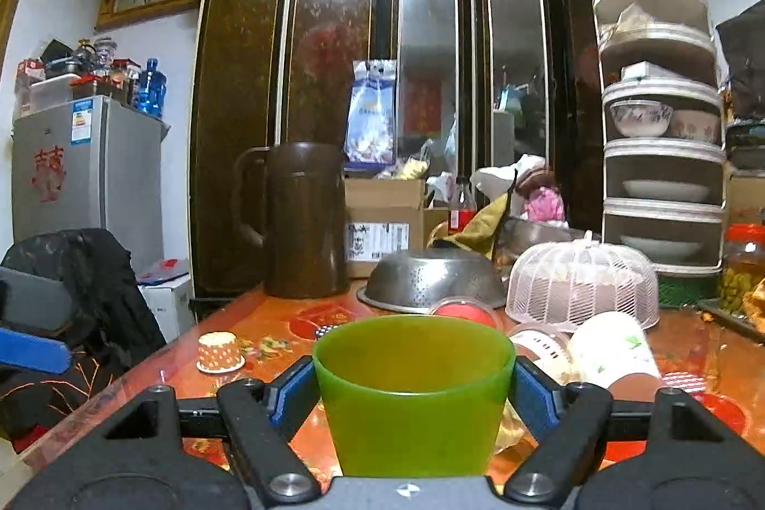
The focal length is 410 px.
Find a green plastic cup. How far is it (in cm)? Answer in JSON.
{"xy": [414, 379], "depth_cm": 15.8}
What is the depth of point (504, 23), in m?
1.237
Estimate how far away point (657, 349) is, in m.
0.419
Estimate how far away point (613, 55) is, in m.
0.605
